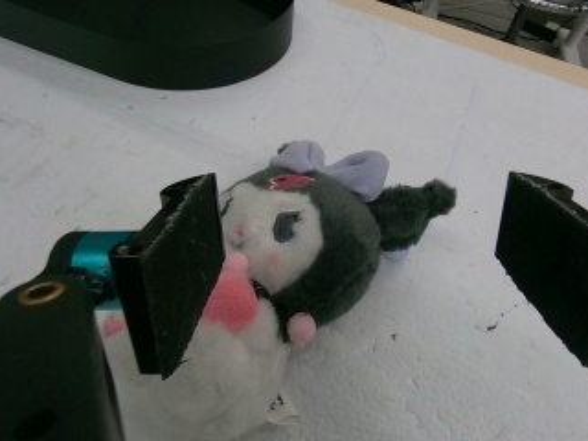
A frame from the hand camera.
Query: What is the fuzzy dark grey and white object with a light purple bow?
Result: A plush toy
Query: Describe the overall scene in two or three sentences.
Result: A dark grey and white plush toy with a pale purple bow lies on a white surface, with the black jaws of an open gripper on either side. Part of a black, tray-like object with a rounded corner is visible at the top left. The edge of the surface and some clutter beyond it can be seen at the top right.
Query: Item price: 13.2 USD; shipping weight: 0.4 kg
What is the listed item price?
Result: The listed item price is 13.2 USD.
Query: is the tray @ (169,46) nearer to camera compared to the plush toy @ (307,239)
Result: no
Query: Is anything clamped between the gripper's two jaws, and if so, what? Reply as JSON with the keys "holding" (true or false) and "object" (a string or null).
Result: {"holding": false, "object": null}
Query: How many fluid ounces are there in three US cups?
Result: There are 24 US fluid ounces in three US cups.
